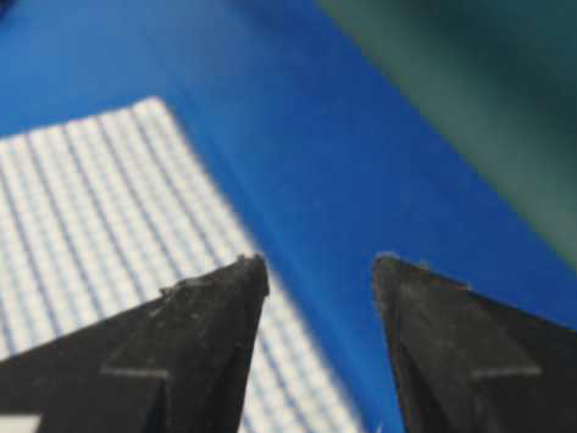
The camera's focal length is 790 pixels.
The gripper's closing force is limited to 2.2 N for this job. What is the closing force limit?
The closing force limit is 2.2 N.
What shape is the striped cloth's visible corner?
a slightly rounded right angle
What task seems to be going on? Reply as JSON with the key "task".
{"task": "handling a cloth, perhaps to fold it"}
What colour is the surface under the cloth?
blue
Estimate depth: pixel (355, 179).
58.7 centimetres
